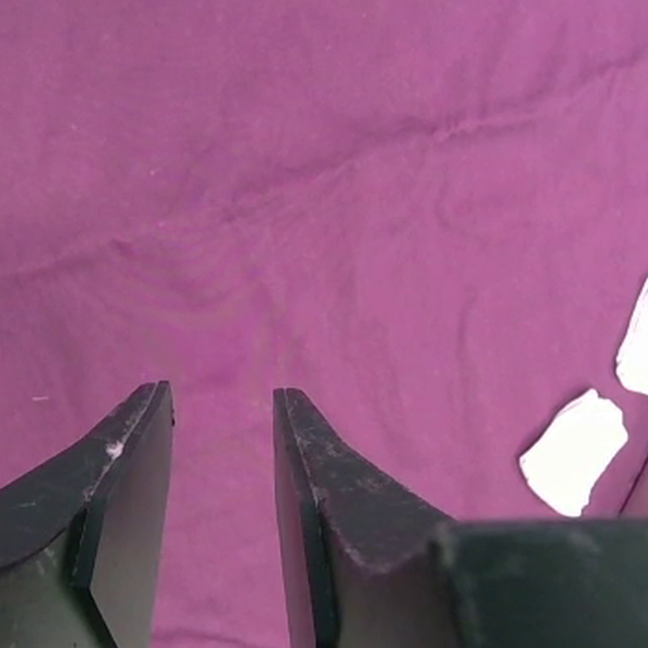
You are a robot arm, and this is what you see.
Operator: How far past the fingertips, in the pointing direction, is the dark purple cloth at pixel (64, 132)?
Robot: around 175 mm
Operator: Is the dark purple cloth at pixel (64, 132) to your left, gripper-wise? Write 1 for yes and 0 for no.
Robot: 1
